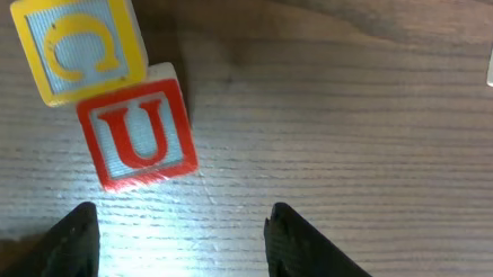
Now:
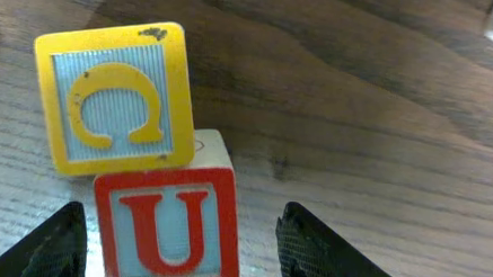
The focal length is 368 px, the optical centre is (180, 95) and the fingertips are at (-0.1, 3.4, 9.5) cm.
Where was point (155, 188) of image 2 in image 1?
[121, 103]
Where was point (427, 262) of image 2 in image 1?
[353, 140]
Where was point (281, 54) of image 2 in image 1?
out of view
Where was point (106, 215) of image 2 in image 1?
[89, 130]
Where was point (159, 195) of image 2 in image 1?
[126, 108]
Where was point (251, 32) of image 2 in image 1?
out of view
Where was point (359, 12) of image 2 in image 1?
out of view
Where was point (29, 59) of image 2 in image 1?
[9, 31]
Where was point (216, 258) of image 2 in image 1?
[177, 150]
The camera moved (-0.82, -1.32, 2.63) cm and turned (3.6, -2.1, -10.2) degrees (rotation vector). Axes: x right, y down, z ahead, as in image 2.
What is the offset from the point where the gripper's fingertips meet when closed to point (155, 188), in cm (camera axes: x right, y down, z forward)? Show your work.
Same point in image 1: (121, 103)
Lens distortion: small
With the camera's turn undone = (121, 103) rotated by (-3.6, 2.1, 10.2) degrees = (132, 117)
Shift in y = 117 - 188 = -71 px
Pixels from centre = 117 - 95 = 22 px
Depth = (focal length * move down - pixels from centre * move ahead) / shift = (368 * (-1.32) - 22 * 2.63) / (-71) = (-485.76 - 57.86) / (-71) = -543.62 / (-71) = 7.7 cm
Right of the camera = (x - centre x) * depth / focal length = (155 - 180) * 7.7 / 368 = -0.5 cm
Down from the camera = (y - centre y) * depth / focal length = (188 - 95) * 7.7 / 368 = 1.9 cm
Offset = (right, down, depth) - fingertips = (-0.5, 1.9, 7.7) - (-0.1, 3.4, 9.5) = (-0.4, -1.5, -1.8) cm
Is that point where the fingertips would close? no
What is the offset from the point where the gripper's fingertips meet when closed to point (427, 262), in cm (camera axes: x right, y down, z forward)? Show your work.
Same point in image 1: (353, 140)
Lens distortion: small
With the camera's turn undone = (353, 140) rotated by (-3.6, 2.1, 10.2) degrees = (359, 197)
Shift in x = 359 - 427 = -68 px
Pixels from centre = 359 - 180 = 179 px
Depth = (focal length * move right - pixels from centre * move ahead) / shift = (368 * (-0.82) - 179 * 2.63) / (-68) = (-301.76 - 470.77) / (-68) = -772.53 / (-68) = 11.4 cm
Right of the camera ≈ 7.8 cm
Down from the camera ≈ 5.3 cm
Offset = (right, down, depth) - fingertips = (7.8, 5.3, 11.4) - (-0.1, 3.4, 9.5) = (7.9, 1.9, 1.9) cm
Is that point where the fingertips would close? no
